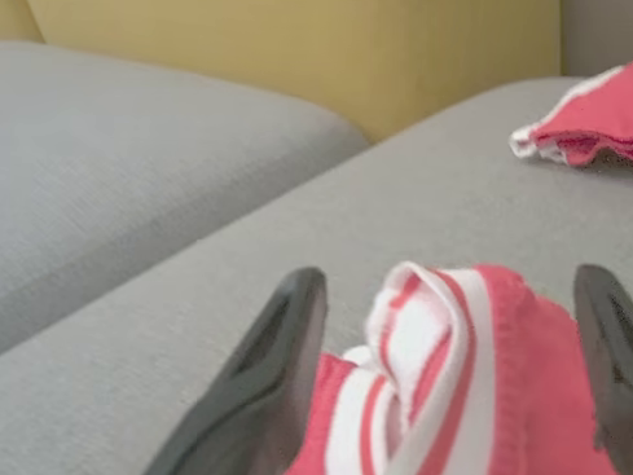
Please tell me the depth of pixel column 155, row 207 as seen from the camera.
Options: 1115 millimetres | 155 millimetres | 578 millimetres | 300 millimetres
578 millimetres
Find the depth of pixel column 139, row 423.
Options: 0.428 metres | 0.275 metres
0.275 metres
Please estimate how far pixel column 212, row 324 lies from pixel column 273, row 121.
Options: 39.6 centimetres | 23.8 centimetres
39.6 centimetres
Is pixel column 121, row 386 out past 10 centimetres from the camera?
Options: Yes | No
Yes
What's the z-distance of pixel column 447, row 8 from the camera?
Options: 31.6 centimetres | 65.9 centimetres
65.9 centimetres
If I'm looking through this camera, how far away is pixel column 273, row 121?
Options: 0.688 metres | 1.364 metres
0.688 metres
